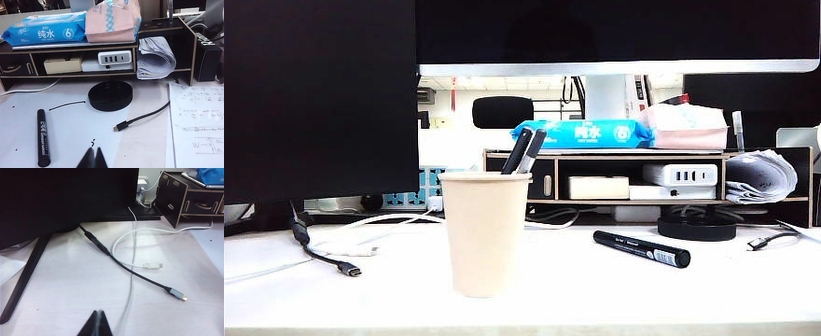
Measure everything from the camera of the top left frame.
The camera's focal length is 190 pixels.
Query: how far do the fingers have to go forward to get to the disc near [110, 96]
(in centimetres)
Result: 26.9 cm
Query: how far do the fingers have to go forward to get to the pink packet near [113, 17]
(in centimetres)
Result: 34.7 cm
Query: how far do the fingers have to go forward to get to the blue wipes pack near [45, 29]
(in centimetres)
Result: 35.2 cm
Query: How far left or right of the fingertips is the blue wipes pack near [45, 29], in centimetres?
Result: 15.1 cm left
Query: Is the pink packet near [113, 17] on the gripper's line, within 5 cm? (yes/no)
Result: Yes
